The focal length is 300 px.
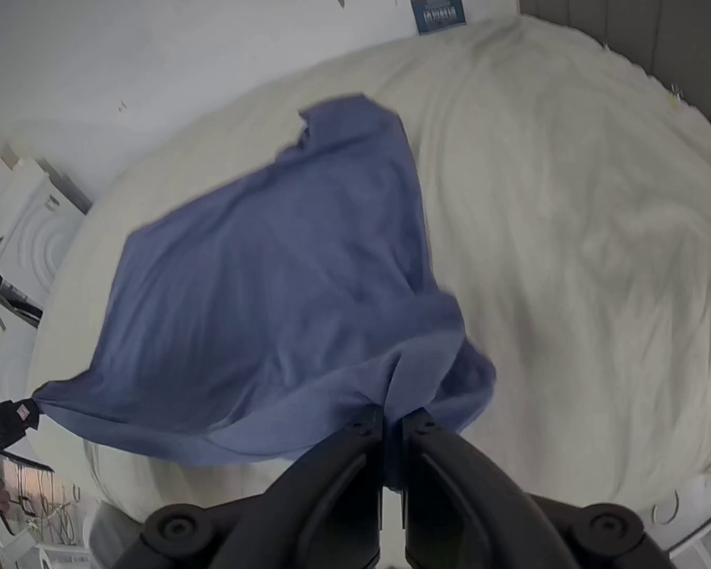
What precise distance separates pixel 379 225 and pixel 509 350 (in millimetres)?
173

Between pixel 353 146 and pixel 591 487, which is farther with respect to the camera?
pixel 353 146

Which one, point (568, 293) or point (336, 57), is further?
point (336, 57)

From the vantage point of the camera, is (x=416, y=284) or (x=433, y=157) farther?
(x=433, y=157)

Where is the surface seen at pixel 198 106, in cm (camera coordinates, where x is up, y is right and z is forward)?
(70.2, -64.8, 96.0)

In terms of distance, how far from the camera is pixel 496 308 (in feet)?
0.752

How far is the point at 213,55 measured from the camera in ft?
2.627

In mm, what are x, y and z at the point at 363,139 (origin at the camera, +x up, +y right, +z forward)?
(195, 7, 372)

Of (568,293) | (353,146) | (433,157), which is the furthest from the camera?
(353,146)

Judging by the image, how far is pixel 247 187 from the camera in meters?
0.411

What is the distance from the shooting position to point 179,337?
35.2cm

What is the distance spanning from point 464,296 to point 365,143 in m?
0.245

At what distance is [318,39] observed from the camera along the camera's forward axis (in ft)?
2.644

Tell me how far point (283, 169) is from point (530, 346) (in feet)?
1.247

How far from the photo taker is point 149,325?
385 millimetres

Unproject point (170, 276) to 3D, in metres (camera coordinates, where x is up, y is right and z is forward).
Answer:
(0.013, -0.292, 0.413)

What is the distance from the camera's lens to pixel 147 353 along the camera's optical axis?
365mm

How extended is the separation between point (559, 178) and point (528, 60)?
341 mm

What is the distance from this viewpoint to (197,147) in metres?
0.721

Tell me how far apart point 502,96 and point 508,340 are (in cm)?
37.2

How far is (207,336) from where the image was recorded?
1.102ft

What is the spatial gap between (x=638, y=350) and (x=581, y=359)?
5.7 centimetres

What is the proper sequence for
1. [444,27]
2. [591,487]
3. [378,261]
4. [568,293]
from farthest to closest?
1. [444,27]
2. [378,261]
3. [568,293]
4. [591,487]
